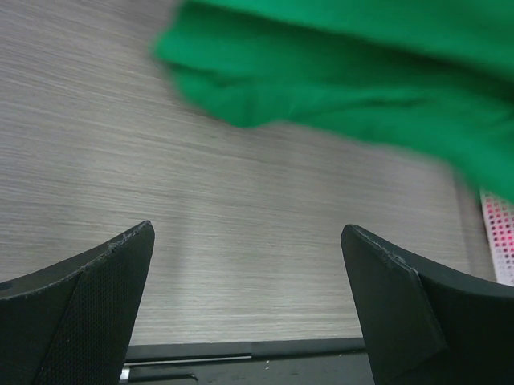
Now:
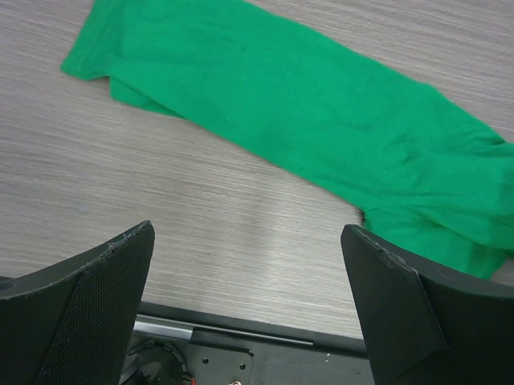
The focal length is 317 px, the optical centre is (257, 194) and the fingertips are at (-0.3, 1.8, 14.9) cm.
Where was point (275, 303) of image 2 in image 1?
[213, 321]
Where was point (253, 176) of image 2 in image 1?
[179, 201]
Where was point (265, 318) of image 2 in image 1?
[205, 338]
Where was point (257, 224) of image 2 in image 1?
[187, 246]
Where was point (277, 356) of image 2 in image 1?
[220, 375]
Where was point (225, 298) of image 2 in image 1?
[162, 325]
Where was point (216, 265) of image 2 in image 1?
[150, 292]
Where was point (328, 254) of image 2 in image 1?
[254, 266]
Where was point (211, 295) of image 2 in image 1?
[148, 324]
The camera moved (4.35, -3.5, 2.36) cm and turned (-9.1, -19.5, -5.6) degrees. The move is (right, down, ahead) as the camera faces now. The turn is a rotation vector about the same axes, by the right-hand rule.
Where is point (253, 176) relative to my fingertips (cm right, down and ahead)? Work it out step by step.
In image 1: (179, 201)
Lens distortion: small
Corrected for the turn = (179, 201) rotated by (9.1, 19.5, 5.6) degrees = (291, 148)
Disparity in x = 291 - 253 = 38 px
Pixels from centre = 291 - 257 = 34 px
Depth = (focal length · move right - pixels from centre · move ahead) / disparity = (317 · 4.35 - 34 · 2.36) / 38 = (1378.95 - 80.24) / 38 = 1298.71 / 38 = 34.2 cm
Right of the camera = (x - centre x) · depth / focal length = (253 - 257) · 34.2 / 317 = -0.4 cm
Down from the camera = (y - centre y) · depth / focal length = (176 - 194) · 34.2 / 317 = -1.9 cm
Offset = (right, down, depth) - fingertips = (-0.4, -1.9, 34.2) - (-0.3, 1.8, 14.9) = (-0.1, -3.7, 19.3) cm
Is that point where the fingertips would close? no
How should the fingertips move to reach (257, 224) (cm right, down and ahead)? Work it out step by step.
In image 1: (187, 246)
Lens distortion: small
Corrected for the turn = (187, 246) rotated by (9.1, 19.5, 5.6) degrees = (294, 193)
Disparity in x = 294 - 257 = 37 px
Pixels from centre = 294 - 257 = 37 px
Depth = (focal length · move right - pixels from centre · move ahead) / disparity = (317 · 4.35 - 37 · 2.36) / 37 = (1378.95 - 87.32) / 37 = 1291.63 / 37 = 34.9 cm
Right of the camera = (x - centre x) · depth / focal length = (257 - 257) · 34.9 / 317 = 0.0 cm
Down from the camera = (y - centre y) · depth / focal length = (224 - 194) · 34.9 / 317 = 3.3 cm
Offset = (right, down, depth) - fingertips = (0.0, 3.3, 34.9) - (-0.3, 1.8, 14.9) = (0.3, 1.5, 20.0) cm
Is that point where the fingertips would close? no
